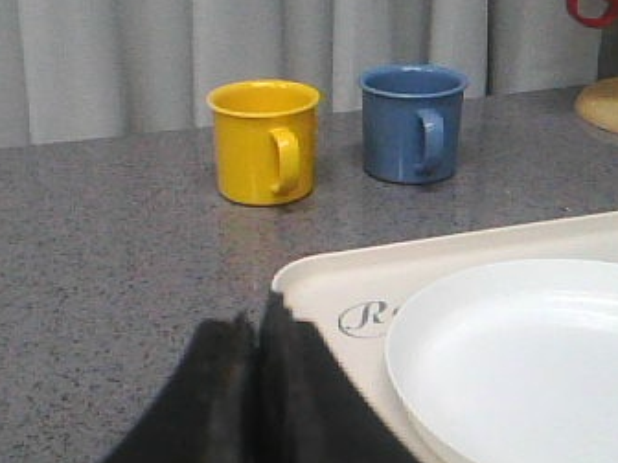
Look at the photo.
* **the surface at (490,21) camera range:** 82.7 cm.
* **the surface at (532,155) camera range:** 69.6 cm.
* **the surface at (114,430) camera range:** 39.5 cm.
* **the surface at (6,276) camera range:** 52.6 cm.
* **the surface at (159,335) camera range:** 46.7 cm.
